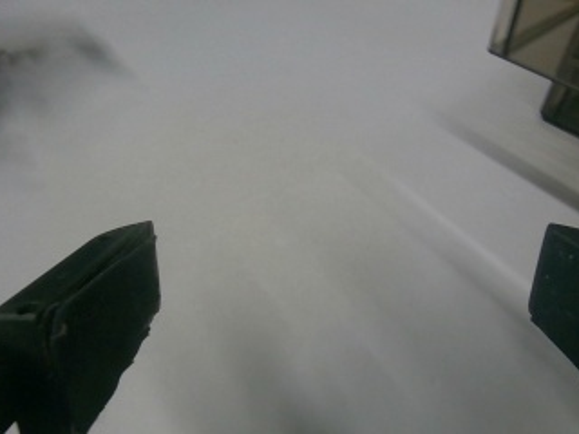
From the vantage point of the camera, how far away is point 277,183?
206 mm

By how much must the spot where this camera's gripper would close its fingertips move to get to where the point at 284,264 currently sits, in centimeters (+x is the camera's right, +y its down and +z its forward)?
(-1.5, 1.5, 6.0)

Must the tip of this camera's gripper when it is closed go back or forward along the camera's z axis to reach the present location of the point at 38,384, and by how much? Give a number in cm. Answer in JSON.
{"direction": "back", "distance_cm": 5.3}

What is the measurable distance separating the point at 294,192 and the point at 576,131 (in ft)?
0.51

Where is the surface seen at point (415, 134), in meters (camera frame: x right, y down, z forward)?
(0.071, -0.047, 0.221)

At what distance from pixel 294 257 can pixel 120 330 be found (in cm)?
10.8

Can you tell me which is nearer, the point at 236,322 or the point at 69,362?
the point at 69,362

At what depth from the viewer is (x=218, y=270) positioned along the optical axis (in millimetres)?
174

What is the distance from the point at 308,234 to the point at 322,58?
0.529ft

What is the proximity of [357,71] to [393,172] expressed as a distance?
0.338 feet

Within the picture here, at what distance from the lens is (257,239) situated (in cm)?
18.3

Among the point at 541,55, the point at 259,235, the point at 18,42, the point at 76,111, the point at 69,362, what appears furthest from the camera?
the point at 18,42

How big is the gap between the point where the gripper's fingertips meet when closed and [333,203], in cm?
8.3

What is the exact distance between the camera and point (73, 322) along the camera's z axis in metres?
0.06

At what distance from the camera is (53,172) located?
0.757ft

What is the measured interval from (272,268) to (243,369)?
44 millimetres

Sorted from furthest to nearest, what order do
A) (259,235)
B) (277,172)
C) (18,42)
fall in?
1. (18,42)
2. (277,172)
3. (259,235)

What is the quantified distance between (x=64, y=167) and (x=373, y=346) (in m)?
0.20

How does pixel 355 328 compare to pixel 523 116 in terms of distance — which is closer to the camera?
pixel 355 328

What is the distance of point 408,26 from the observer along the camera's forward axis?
1.008 ft

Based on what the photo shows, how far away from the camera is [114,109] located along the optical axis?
10.56 inches

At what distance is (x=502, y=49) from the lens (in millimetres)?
141

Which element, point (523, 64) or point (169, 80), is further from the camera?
point (169, 80)

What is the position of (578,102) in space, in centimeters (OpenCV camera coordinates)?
(14.8, -5.9, 19.5)

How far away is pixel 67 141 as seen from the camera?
24.9 cm

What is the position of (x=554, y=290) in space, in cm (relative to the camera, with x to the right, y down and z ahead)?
(5.4, 1.5, 7.8)

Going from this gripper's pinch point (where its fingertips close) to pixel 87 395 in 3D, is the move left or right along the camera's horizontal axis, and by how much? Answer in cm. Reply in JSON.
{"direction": "left", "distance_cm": 4.5}
